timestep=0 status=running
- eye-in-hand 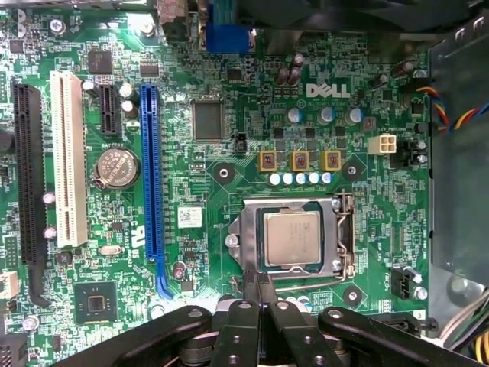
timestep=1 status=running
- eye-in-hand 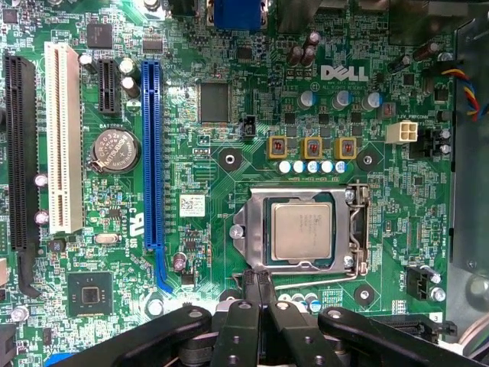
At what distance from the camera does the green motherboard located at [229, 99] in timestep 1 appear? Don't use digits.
sixteen centimetres
